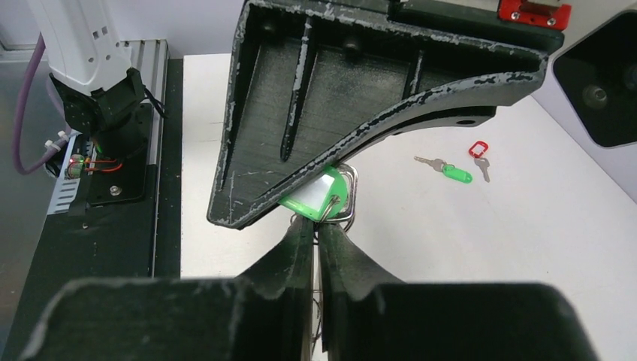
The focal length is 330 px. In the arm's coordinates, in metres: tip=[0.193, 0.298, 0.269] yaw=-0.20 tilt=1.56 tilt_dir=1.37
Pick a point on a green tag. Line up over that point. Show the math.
Green tag: pixel (308, 201)
Where the gripper would land: (316, 222)
Offset right in the image ≈ -0.005 m
Offset up in the image ≈ -0.005 m, ignoring height (the point only appears above the landing spot because of the viewpoint)
Image right, in the arm's axes = (cos(yaw), sin(yaw)) = (cos(-0.20), sin(-0.20)) = (0.980, -0.199)
Image up, in the arm's axes = (-sin(yaw), cos(yaw)) = (0.199, 0.980)
Move = offset right * image right + offset up * image up = -0.005 * (0.980, -0.199) + (-0.005) * (0.199, 0.980) = (-0.006, -0.004) m
Goal = tip + move = (0.193, 0.298) + (-0.006, -0.004) = (0.187, 0.294) m
Length of the move = sqrt((-0.006)^2 + (-0.004)^2) = 0.007 m
Lined up to begin with (within 0.02 m)? 0.007 < 0.02, so yes
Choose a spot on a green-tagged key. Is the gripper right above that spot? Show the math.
Green-tagged key: pixel (454, 173)
Where the gripper would land: (316, 222)
Offset right in the image ≈ 0.243 m
Offset up in the image ≈ 0.259 m
Image right, in the arm's axes = (cos(yaw), sin(yaw)) = (cos(-0.20), sin(-0.20)) = (0.980, -0.199)
Image up, in the arm's axes = (-sin(yaw), cos(yaw)) = (0.199, 0.980)
Move = offset right * image right + offset up * image up = 0.243 * (0.980, -0.199) + 0.259 * (0.199, 0.980) = (0.290, 0.205) m
Goal = tip + move = (0.193, 0.298) + (0.290, 0.205) = (0.483, 0.503) m
Length of the move = sqrt(0.290^2 + 0.205^2) = 0.355 m
Lined up (within 0.02 m)? 0.355 >= 0.02, so no
